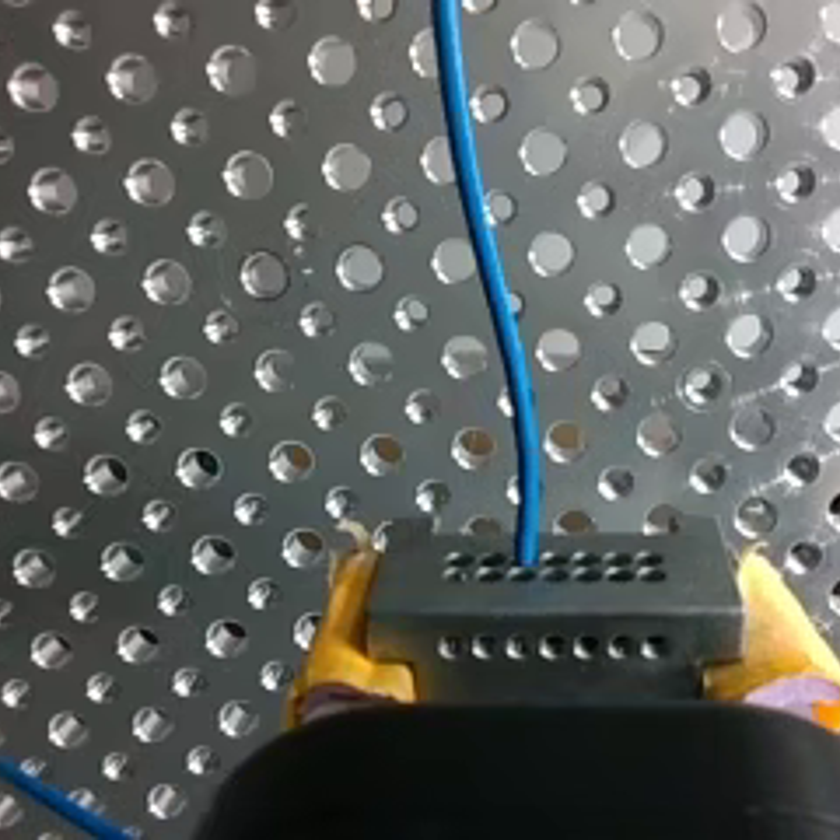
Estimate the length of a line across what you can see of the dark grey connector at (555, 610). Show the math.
True size ≈ 4.1 cm
Edges: (369, 610), (740, 610)
Size in the image = 740 - 369 = 371 px
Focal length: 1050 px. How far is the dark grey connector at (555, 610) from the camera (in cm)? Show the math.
Depth = focal length * true size / size in the image = 1050 * 4.1 / 371 = 11.6 cm
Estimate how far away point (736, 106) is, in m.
0.209
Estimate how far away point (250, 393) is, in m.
0.225
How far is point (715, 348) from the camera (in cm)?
22.2
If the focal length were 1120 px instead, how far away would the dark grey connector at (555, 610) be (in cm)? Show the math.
Depth = focal length * true size / size in the image = 1120 * 4.1 / 371 = 12.4 cm
